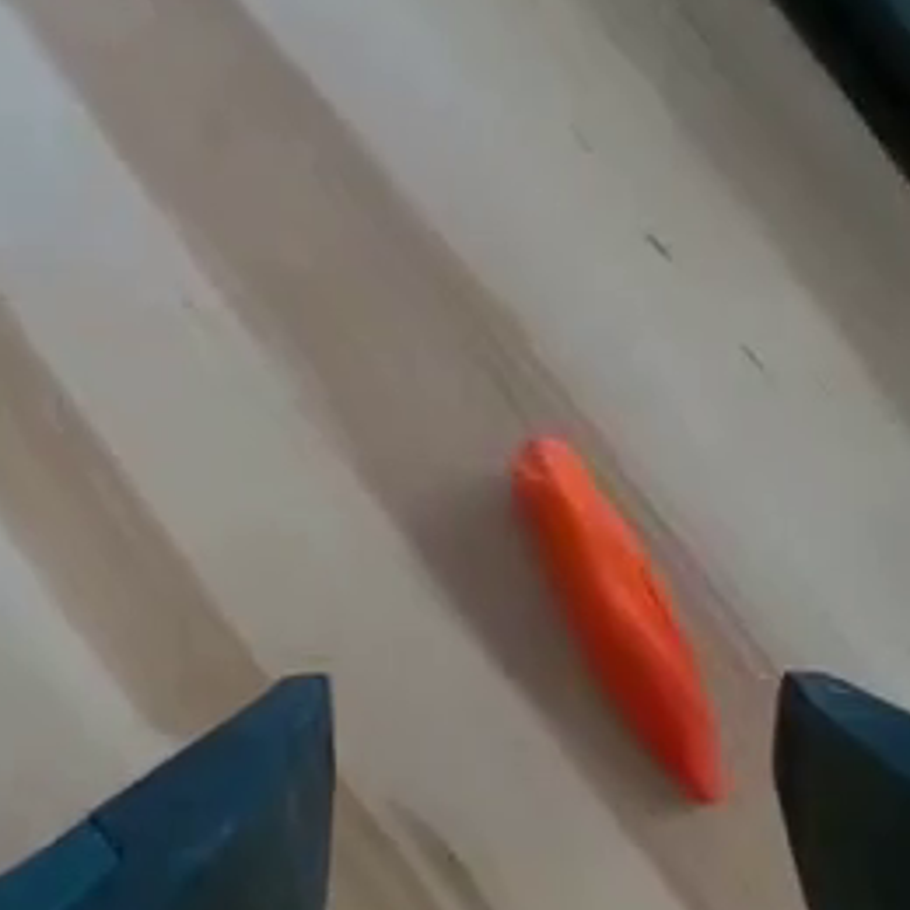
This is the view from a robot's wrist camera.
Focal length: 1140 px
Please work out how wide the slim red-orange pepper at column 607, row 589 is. about 0.014 metres
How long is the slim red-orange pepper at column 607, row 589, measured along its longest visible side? about 0.057 metres
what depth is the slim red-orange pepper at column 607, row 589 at about 0.158 metres
